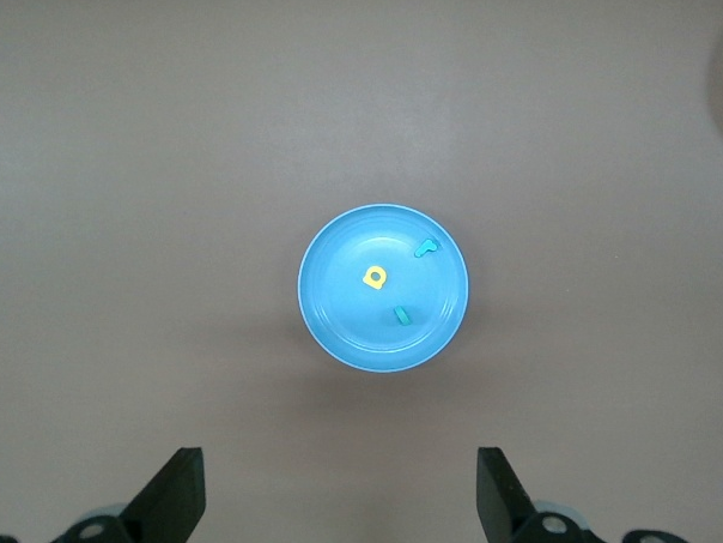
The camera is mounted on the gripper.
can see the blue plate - Yep
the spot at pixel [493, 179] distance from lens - 541 millimeters
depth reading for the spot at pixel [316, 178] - 550 millimeters
